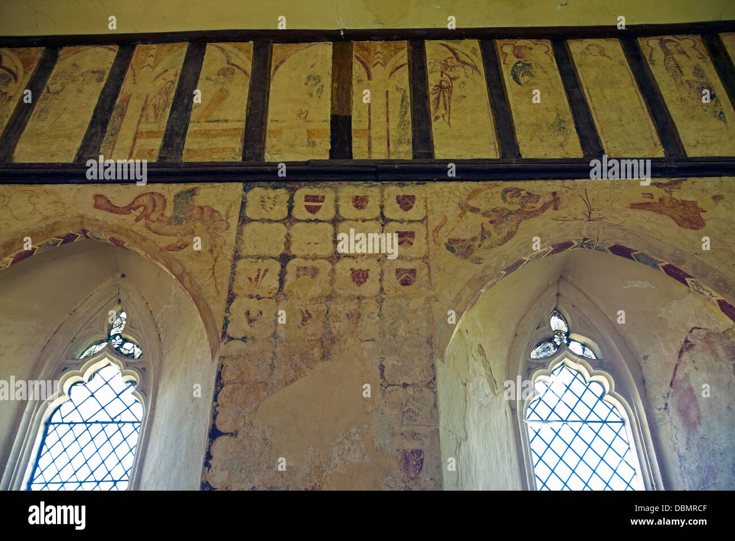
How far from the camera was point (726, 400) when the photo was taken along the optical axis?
4.87 meters

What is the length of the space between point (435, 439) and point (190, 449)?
5.38 feet

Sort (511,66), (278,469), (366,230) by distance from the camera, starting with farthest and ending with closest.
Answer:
(511,66)
(366,230)
(278,469)

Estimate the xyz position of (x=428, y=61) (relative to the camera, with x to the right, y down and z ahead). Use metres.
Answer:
(0.54, -1.84, 6.15)

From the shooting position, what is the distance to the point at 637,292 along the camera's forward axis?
5465 millimetres

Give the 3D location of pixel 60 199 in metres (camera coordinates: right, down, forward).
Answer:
(-2.31, -0.53, 5.23)

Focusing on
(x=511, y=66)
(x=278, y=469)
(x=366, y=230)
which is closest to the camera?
(x=278, y=469)

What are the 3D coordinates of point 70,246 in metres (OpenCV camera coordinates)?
(-2.37, -0.19, 5.57)

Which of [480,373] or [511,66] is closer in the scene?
[480,373]

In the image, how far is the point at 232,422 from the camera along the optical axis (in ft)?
13.8

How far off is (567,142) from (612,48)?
132 centimetres

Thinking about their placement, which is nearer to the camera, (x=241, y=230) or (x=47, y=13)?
(x=241, y=230)

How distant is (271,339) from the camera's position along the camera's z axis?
4.53 meters

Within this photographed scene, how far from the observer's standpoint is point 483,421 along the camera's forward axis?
4.93m

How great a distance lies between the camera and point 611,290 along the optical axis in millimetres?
5625

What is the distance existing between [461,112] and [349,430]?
2.90 m

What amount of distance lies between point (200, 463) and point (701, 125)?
455 cm

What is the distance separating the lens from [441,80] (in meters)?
6.00

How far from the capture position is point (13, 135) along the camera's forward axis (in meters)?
5.62

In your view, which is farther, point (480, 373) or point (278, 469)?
point (480, 373)

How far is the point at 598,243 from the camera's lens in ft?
16.7

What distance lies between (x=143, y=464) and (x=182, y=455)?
655 millimetres

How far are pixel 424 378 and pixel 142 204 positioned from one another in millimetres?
2500
